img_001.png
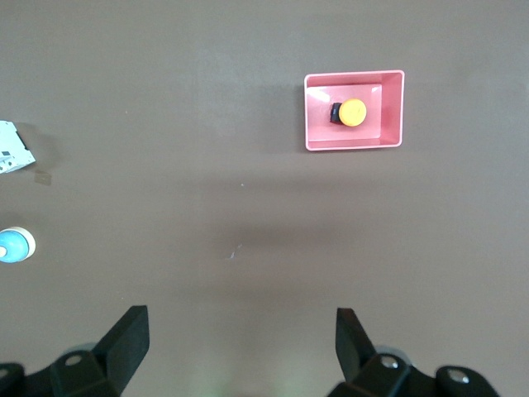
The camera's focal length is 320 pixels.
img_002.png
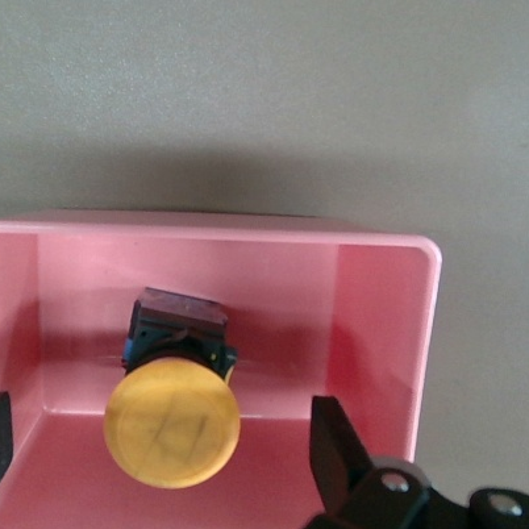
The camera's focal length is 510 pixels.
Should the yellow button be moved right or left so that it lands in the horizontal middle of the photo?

right

